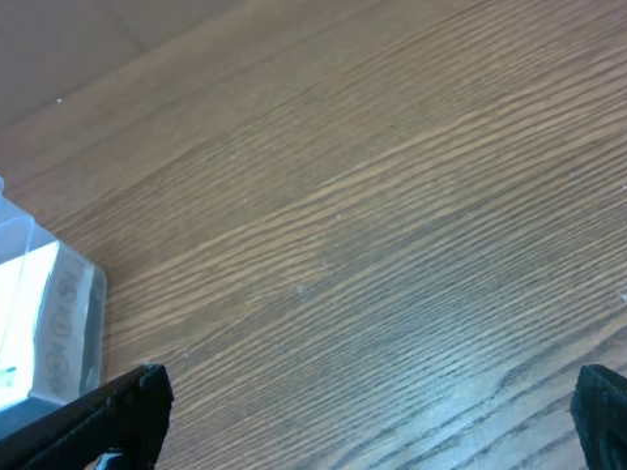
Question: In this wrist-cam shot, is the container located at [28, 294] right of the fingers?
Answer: nope

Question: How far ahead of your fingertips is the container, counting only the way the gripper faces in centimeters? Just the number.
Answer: 14.8

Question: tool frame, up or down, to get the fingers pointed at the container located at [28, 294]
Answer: down

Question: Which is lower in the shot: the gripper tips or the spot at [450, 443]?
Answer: the spot at [450, 443]

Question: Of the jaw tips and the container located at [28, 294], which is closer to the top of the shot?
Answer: the container located at [28, 294]

